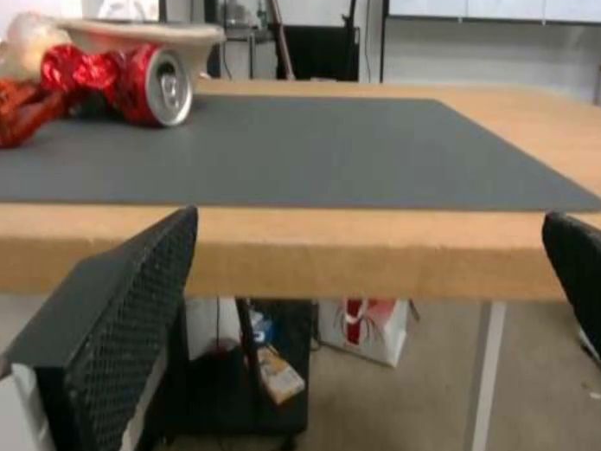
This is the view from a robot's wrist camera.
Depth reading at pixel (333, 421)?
Approx. 4.0 ft.
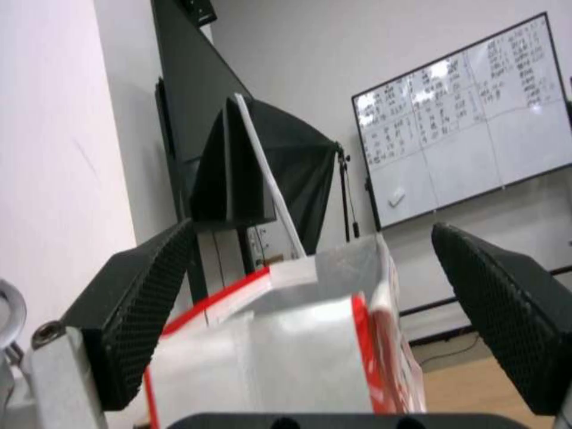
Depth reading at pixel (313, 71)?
Approx. 9.2 ft.
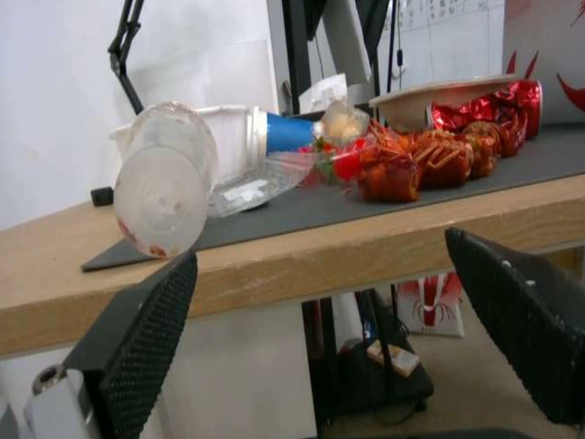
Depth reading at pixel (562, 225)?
Approx. 0.6 ft.
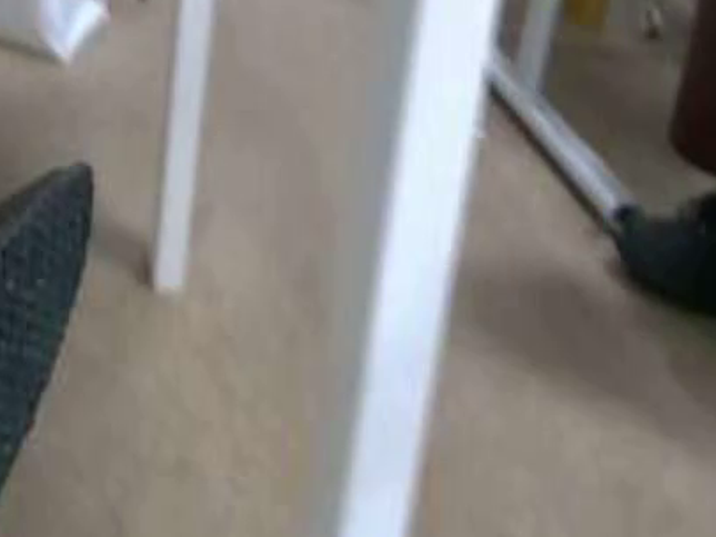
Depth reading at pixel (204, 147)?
Approx. 3.7 ft.
